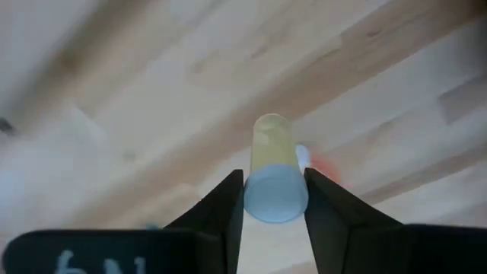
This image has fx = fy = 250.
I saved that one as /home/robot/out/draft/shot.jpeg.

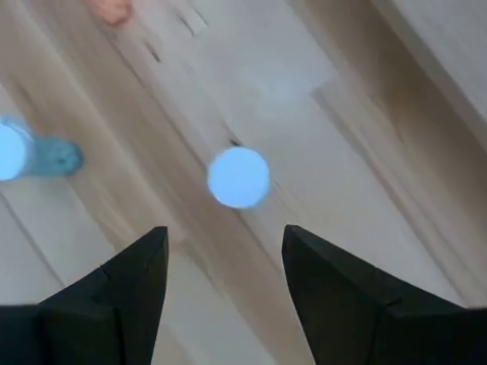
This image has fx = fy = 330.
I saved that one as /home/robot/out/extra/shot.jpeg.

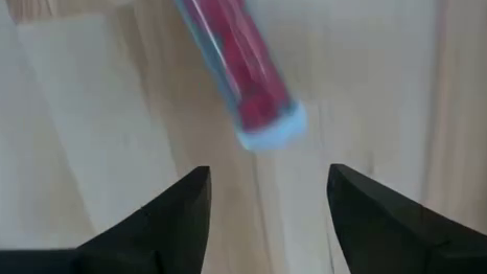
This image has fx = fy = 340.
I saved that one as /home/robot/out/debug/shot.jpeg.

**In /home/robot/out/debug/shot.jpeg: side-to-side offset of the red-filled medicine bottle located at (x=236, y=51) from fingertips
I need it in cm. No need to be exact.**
Probably 1 cm to the left.

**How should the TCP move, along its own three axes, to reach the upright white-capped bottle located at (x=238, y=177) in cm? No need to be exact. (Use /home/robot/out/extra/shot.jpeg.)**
Head 1 cm to the right, 1 cm up and 3 cm forward.

